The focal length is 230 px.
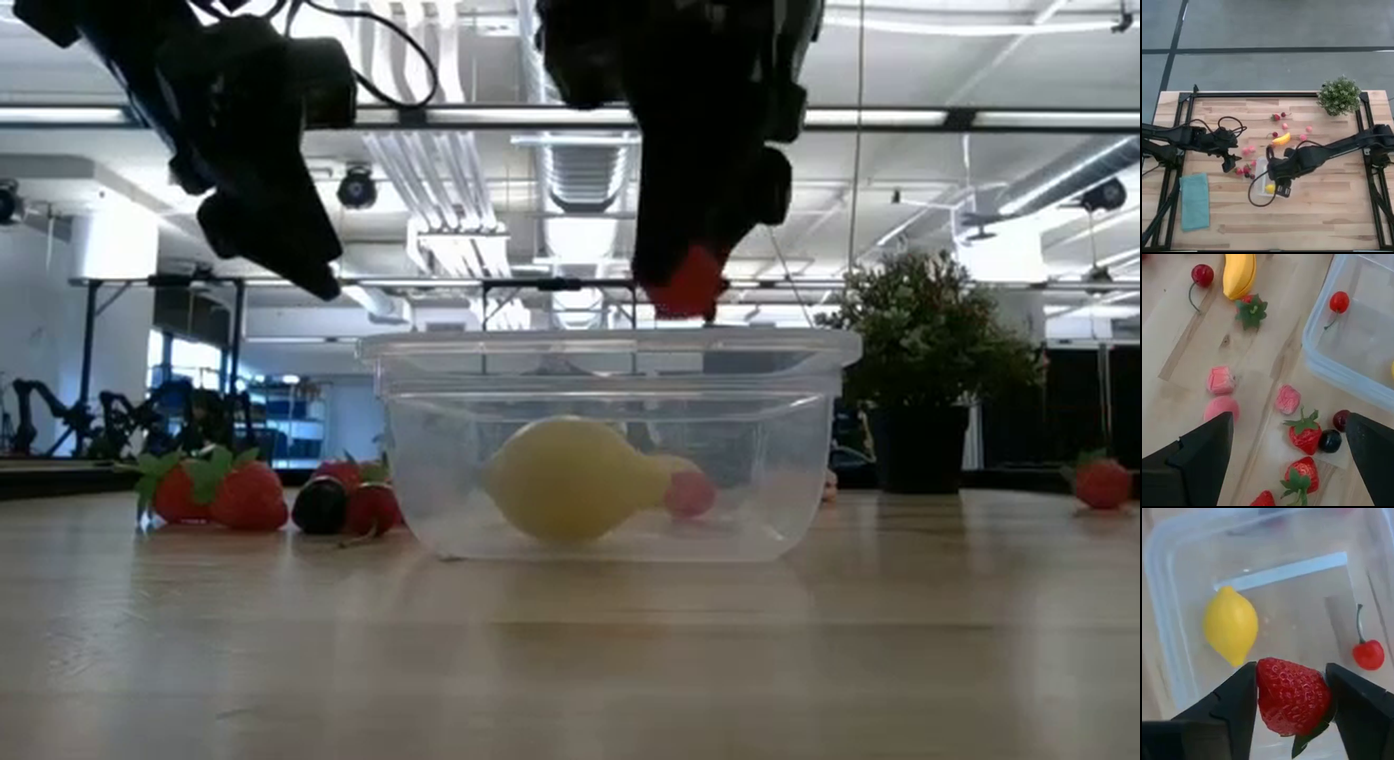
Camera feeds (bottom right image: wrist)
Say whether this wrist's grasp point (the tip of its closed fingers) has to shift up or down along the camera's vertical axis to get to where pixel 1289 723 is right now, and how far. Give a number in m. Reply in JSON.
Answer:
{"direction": "down", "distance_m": 0.017}

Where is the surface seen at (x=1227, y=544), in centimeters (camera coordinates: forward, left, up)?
(20.7, 3.7, 8.0)

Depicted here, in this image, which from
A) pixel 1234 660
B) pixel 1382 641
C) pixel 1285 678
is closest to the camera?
pixel 1285 678

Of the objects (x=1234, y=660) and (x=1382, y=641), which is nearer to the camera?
(x=1234, y=660)

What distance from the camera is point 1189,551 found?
0.688ft

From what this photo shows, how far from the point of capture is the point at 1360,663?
0.604 feet

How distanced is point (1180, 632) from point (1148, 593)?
4.7cm

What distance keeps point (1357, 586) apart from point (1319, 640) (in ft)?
0.190

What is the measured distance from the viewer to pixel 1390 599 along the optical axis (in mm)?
197

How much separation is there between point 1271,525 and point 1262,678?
158mm

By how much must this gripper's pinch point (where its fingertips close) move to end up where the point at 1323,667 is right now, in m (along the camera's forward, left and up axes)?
(0.094, -0.035, -0.011)

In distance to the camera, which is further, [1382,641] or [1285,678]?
[1382,641]

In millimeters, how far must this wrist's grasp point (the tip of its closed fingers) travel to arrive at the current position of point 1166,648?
86

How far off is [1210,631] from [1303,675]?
9.6cm

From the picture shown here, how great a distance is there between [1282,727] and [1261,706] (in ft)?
0.038

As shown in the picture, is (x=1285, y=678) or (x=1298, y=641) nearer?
(x=1285, y=678)

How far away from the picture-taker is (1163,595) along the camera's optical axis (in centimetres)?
14.6

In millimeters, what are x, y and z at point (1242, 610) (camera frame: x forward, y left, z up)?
(171, 19, 17)

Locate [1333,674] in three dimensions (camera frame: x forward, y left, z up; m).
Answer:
(0.095, -0.027, -0.017)

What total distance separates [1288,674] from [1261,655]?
114 millimetres

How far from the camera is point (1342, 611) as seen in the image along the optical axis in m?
0.200

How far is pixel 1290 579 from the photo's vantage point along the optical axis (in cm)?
20.3

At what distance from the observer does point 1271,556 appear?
0.204 metres

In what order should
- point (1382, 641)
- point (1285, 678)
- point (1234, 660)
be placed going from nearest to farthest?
point (1285, 678) < point (1234, 660) < point (1382, 641)

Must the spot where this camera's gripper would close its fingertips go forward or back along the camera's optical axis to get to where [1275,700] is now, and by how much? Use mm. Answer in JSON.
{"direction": "back", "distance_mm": 19}

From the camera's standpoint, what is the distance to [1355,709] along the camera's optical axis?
0.077 m

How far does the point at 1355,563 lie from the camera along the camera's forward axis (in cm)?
19.8
